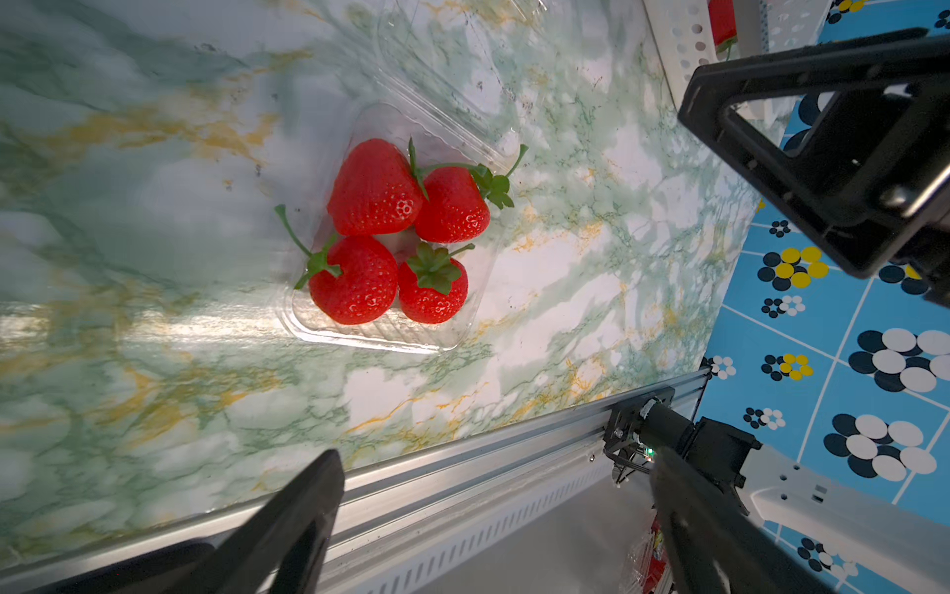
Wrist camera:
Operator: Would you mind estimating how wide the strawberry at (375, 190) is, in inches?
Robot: ~1.7 inches
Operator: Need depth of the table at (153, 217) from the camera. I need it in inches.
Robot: ~5.0 inches
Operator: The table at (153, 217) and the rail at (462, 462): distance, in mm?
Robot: ~251 millimeters
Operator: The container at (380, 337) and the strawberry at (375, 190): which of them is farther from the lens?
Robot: the container
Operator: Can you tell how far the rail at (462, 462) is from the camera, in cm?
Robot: ~28.1 centimeters
